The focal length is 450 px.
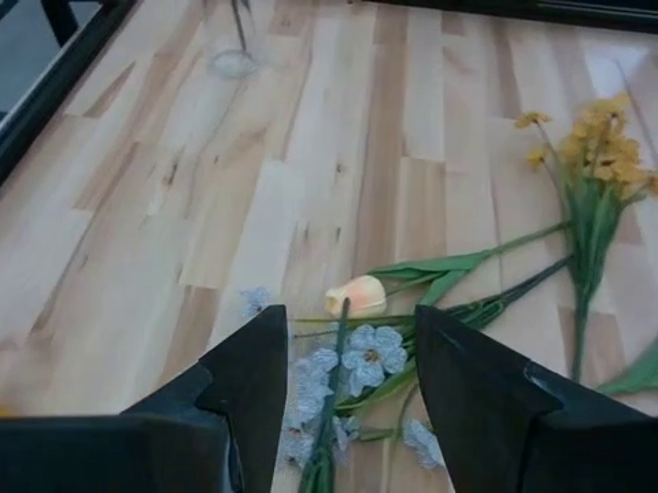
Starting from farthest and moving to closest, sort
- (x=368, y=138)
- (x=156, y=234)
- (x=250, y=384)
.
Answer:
(x=368, y=138) → (x=156, y=234) → (x=250, y=384)

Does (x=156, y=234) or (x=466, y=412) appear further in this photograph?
(x=156, y=234)

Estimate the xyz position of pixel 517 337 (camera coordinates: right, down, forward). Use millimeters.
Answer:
(144, 70, 345)

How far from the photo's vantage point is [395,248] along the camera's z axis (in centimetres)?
38.5

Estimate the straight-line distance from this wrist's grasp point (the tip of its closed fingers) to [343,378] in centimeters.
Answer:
18.3

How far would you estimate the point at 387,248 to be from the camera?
384 mm

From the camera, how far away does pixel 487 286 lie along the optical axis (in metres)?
0.369

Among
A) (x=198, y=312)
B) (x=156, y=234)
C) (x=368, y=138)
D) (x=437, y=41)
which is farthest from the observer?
(x=437, y=41)

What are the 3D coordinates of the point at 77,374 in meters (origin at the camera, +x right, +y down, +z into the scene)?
(-0.178, 0.090, 0.303)

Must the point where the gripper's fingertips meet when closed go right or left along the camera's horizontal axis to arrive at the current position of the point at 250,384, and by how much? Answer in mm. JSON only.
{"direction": "left", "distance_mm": 17}

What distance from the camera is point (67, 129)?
1.440ft

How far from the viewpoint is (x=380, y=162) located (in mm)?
442

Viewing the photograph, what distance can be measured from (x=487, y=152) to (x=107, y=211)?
37.1cm

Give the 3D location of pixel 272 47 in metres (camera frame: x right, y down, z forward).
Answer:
(-0.070, -0.245, 0.543)

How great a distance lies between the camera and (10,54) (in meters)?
1.981

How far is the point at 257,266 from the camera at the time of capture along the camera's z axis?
1.196 ft

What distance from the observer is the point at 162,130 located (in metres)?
0.447

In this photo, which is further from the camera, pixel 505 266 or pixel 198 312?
pixel 505 266

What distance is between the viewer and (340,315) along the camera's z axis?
315 millimetres

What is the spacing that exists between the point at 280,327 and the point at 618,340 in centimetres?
35.3

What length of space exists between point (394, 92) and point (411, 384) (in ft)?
1.090

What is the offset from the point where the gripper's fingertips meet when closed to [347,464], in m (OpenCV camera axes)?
(0.006, 0.121, 0.175)

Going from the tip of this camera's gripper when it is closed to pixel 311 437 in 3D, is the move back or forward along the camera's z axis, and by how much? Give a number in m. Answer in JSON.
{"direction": "forward", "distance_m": 0.161}

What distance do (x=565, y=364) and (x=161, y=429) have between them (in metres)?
0.360

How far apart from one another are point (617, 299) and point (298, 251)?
0.266 m

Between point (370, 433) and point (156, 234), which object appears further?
point (156, 234)

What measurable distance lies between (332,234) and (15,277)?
260 mm
